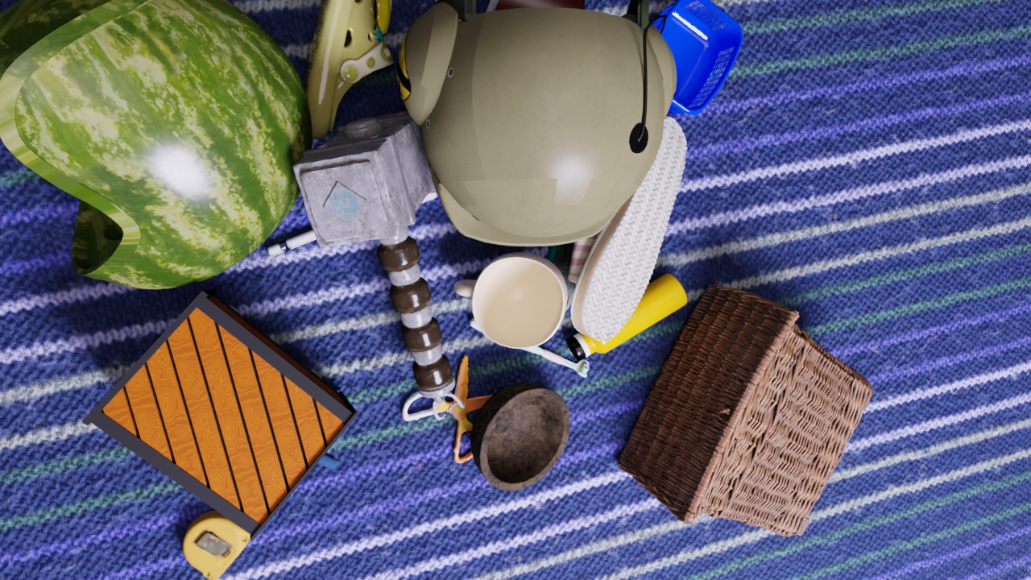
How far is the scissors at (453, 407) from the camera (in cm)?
83.3
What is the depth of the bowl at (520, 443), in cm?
82.4
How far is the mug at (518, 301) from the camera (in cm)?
78.7
